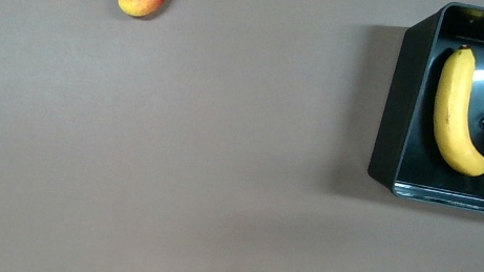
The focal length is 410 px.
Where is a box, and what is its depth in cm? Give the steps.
Position in the image: (391, 124)
Edges: (440, 203), (476, 6)
Size in the image = √((476 - 440)² + (203 - 6)²) = 200 px
Physical size ≈ 28.1 cm
Depth = focal length · physical size / size in the image = 410 · 28.1 / 200 = 57.6 cm
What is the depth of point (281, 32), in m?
0.586
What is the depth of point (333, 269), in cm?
64.8
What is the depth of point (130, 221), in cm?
64.4
